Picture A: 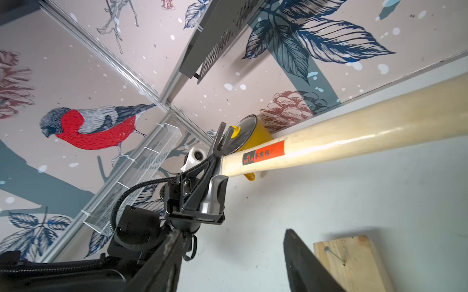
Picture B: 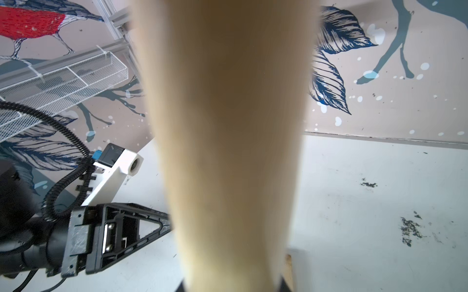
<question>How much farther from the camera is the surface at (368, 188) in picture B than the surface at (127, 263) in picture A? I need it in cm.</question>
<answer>7.7</answer>
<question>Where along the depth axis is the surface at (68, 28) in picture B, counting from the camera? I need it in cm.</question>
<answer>52.4</answer>
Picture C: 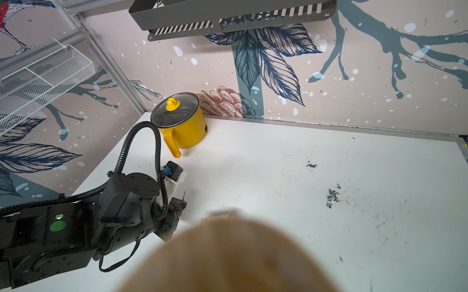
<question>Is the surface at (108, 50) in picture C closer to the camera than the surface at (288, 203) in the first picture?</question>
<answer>No.</answer>
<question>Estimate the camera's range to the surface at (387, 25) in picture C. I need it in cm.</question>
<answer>35.1</answer>
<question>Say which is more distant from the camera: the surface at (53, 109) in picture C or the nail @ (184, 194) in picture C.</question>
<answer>surface at (53, 109) in picture C</answer>
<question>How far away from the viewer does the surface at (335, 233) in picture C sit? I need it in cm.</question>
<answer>36.2</answer>
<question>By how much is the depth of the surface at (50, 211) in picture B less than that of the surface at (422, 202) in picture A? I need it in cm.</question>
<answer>5.4</answer>
